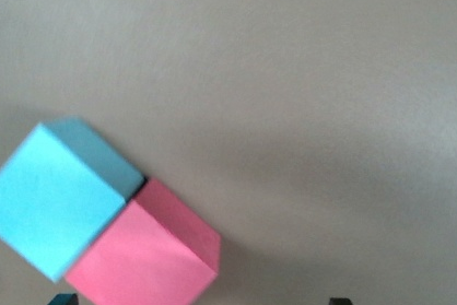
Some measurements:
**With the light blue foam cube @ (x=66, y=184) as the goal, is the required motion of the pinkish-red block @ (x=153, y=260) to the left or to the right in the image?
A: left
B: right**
A

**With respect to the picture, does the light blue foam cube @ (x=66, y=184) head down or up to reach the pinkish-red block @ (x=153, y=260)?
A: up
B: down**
B

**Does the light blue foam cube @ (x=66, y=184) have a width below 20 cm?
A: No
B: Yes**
B

